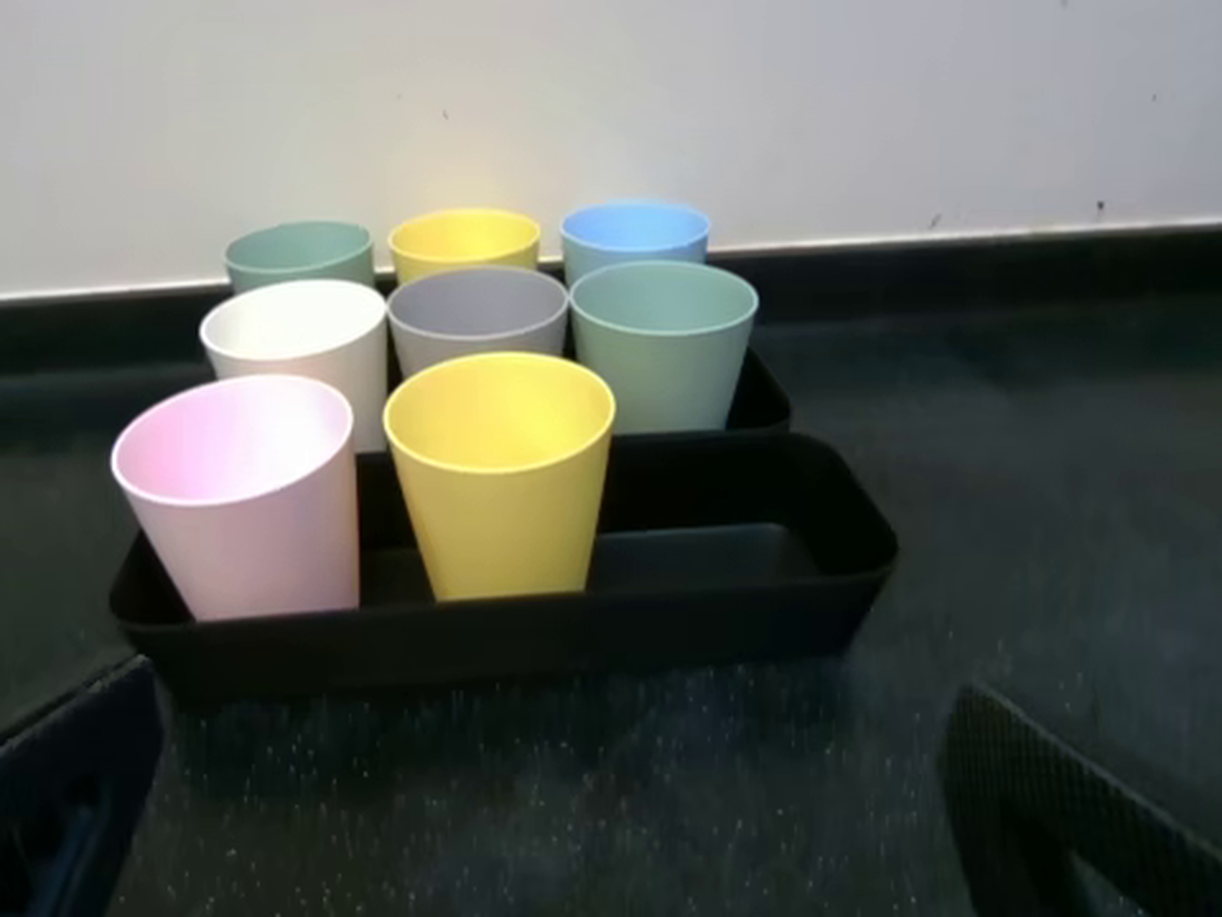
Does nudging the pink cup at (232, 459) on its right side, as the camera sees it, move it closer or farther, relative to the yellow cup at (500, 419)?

Farther

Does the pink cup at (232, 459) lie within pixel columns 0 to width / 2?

Yes

